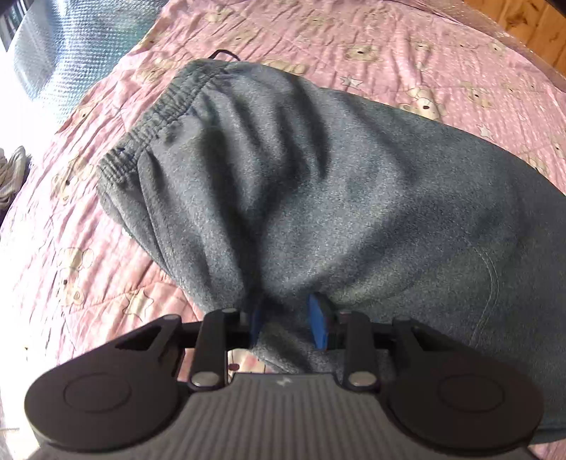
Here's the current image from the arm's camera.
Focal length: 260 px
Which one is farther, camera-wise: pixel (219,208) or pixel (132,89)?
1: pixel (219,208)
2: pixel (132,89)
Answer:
2
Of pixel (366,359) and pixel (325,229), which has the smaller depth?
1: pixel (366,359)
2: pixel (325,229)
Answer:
1
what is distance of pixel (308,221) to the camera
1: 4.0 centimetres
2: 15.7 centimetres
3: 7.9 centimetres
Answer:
2
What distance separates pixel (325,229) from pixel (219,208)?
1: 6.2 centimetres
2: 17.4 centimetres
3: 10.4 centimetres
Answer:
1
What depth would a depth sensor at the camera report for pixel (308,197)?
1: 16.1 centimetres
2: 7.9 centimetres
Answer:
1
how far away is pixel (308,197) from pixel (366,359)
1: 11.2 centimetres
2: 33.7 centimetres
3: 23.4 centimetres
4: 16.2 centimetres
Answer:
1
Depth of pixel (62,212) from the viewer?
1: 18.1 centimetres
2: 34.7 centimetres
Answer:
1
